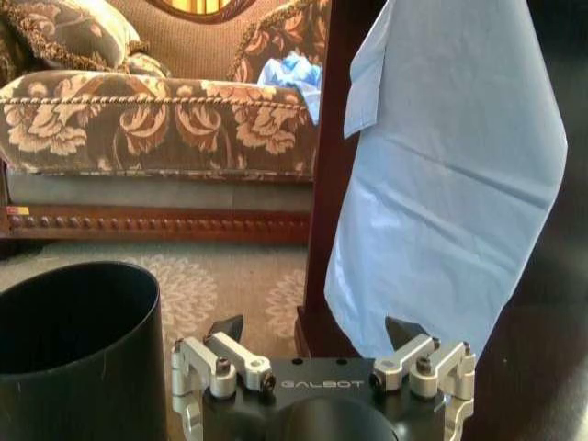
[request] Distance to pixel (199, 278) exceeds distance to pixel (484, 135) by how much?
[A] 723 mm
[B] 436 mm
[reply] [A] 723 mm
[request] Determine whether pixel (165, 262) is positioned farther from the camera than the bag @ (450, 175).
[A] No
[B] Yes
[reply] [B] Yes
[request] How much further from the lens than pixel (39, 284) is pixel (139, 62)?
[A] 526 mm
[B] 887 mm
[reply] [B] 887 mm
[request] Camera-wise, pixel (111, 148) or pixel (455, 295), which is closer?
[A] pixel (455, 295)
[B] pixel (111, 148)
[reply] [A] pixel (455, 295)
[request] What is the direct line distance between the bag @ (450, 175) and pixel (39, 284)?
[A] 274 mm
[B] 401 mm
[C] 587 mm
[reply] [C] 587 mm
